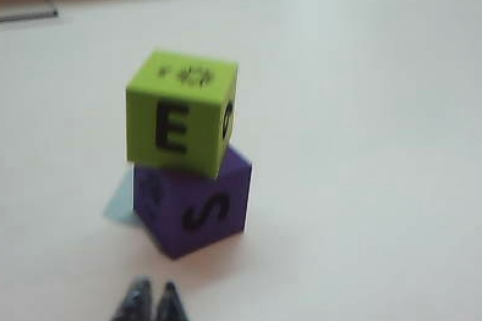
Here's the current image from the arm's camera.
the purple block at (192, 204) offset from the jaw tips along pointing direction ... 16 centimeters.
the green block at (180, 114) forward distance from tips along the approach axis ... 18 centimeters.
